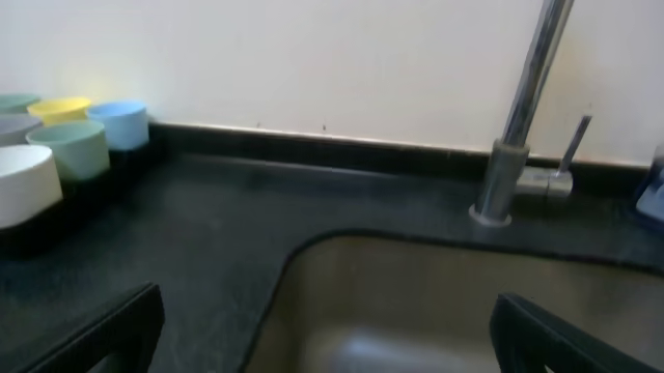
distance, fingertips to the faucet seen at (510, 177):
36 cm
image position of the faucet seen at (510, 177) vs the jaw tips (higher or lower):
higher
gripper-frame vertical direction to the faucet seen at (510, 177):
down
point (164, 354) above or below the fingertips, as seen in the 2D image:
below
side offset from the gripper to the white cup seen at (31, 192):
left by 29 cm
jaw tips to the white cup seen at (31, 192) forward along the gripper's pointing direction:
21 cm
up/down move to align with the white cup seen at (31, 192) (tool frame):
down by 8 cm
